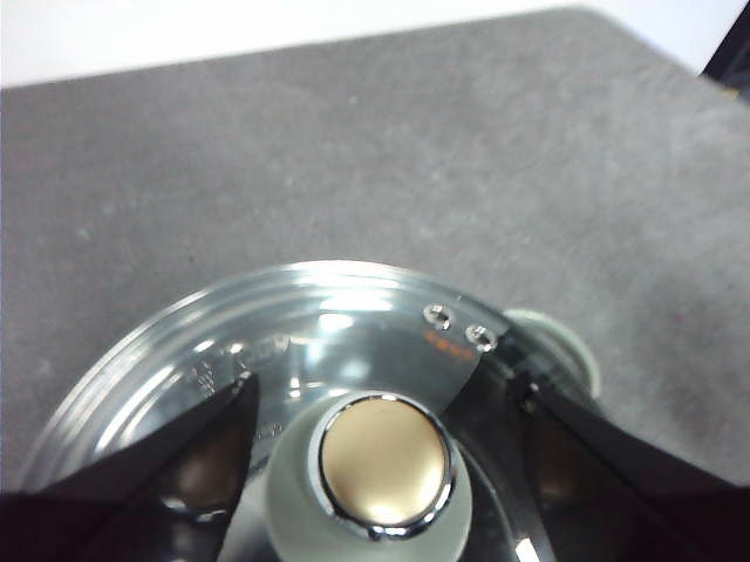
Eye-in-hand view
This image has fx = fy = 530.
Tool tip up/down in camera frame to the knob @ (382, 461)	down
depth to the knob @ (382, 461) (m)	0.161
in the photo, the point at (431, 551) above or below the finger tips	below
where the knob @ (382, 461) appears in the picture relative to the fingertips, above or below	below
